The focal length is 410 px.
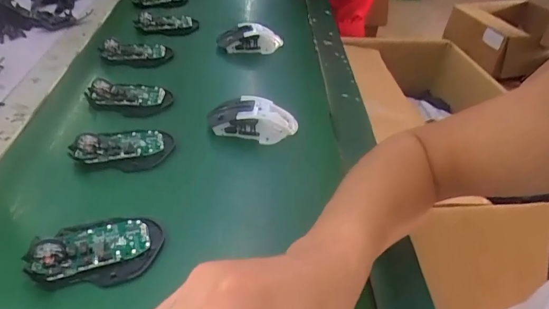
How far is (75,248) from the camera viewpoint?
0.37 metres

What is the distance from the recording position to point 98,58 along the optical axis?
674mm

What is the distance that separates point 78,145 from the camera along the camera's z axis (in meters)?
0.47

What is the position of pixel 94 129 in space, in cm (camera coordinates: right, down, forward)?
(-24.8, -3.4, 55.8)

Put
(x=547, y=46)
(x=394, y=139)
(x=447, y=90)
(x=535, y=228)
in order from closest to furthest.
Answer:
(x=394, y=139)
(x=535, y=228)
(x=447, y=90)
(x=547, y=46)

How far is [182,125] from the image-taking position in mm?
583

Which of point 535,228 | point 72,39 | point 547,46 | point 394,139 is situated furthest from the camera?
point 547,46

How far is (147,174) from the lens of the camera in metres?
0.48

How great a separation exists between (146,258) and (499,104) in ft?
1.09

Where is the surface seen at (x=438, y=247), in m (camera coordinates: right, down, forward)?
(0.236, 0.133, 0.584)

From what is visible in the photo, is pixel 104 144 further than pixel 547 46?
No

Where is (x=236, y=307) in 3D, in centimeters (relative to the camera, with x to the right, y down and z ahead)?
(-1.6, 6.3, 16.6)

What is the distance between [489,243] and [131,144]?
51.2 cm

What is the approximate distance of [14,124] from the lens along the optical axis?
52.6 cm

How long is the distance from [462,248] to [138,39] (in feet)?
2.08

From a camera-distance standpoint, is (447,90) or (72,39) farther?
(447,90)

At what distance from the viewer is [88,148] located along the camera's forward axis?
1.536 ft

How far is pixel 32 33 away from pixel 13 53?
93 millimetres

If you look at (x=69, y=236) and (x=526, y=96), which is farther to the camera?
(x=69, y=236)

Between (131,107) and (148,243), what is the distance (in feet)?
0.82

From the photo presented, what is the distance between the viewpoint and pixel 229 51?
708 mm

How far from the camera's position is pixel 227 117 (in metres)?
0.53

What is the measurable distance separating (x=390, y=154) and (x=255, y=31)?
418 mm
